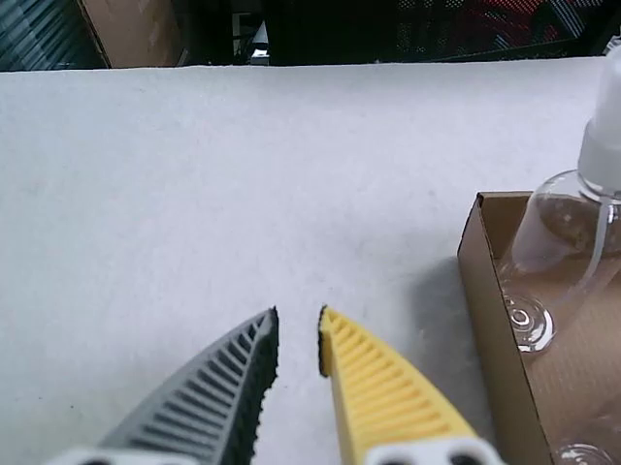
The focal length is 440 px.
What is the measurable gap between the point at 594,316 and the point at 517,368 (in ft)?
0.34

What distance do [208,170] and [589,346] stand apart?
27.5cm

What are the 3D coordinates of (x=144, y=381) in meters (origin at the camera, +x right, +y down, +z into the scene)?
(-0.088, 0.077, 0.230)

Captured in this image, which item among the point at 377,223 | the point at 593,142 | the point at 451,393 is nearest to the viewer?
the point at 593,142

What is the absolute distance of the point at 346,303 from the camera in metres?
0.26

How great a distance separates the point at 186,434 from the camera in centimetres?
8.4

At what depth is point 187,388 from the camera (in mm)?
94

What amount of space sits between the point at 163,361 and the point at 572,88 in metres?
0.40

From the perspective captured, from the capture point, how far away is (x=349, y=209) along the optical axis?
12.09 inches

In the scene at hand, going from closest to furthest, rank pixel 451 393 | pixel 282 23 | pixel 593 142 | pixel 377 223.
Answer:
pixel 593 142 < pixel 451 393 < pixel 377 223 < pixel 282 23

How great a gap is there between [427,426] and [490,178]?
0.27 metres

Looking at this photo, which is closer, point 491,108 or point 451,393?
point 451,393

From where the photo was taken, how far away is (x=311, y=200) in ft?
1.03

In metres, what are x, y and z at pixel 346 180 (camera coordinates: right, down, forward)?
(0.026, -0.040, 0.327)

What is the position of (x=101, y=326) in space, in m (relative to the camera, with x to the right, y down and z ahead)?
(-0.121, 0.054, 0.253)

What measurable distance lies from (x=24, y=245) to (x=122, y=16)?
1093mm

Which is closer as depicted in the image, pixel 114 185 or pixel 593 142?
pixel 593 142

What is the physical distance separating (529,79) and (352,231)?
245mm

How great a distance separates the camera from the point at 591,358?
9.08 inches

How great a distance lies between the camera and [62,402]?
8.83 inches

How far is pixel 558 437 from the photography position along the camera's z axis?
0.675 ft

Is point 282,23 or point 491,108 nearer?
point 491,108

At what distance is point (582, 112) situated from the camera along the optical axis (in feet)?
1.20
